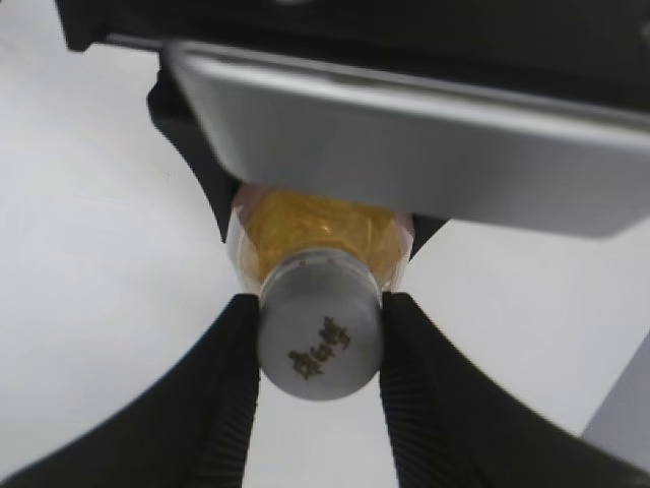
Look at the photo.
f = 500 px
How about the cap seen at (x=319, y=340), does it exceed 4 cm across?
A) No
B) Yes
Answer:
A
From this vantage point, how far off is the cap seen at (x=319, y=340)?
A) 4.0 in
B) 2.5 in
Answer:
A
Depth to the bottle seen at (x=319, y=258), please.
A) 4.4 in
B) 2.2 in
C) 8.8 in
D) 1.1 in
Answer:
A
